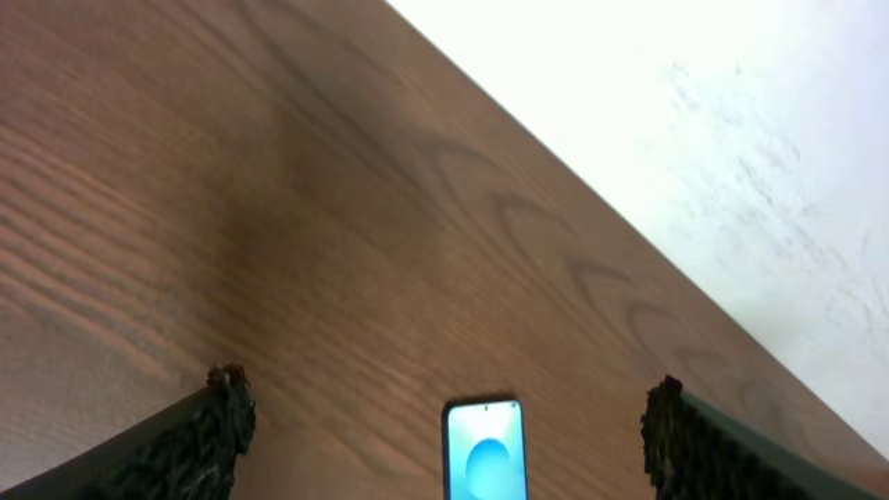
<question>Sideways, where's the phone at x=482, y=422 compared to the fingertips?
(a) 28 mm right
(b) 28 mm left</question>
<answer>a</answer>
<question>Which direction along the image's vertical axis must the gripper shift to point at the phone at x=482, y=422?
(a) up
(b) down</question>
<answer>b</answer>
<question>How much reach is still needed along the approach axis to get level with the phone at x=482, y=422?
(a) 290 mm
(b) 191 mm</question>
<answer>b</answer>
